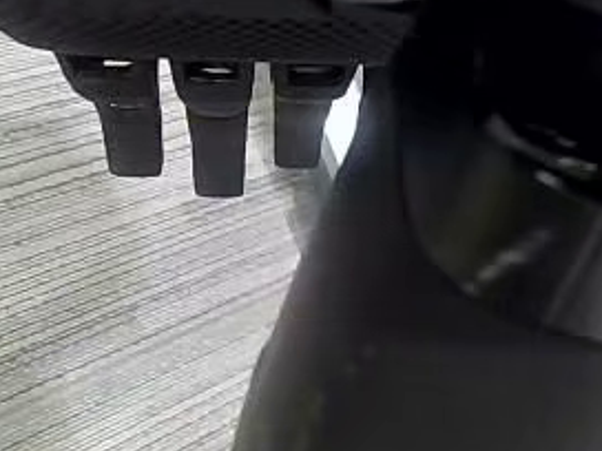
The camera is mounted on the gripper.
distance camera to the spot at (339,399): 9.1 cm
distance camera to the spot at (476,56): 7.3 cm
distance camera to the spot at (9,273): 57.0 cm
